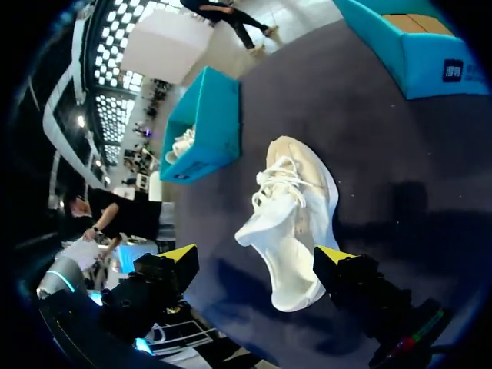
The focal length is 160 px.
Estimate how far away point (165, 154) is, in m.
0.612
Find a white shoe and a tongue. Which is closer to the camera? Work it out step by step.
White shoe: at (185, 141), depth: about 47.7 cm
Tongue: at (275, 211), depth: about 17.4 cm
Compare the depths: 17.4 < 47.7
Closer: tongue
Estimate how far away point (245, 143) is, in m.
0.422
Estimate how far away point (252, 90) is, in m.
0.428
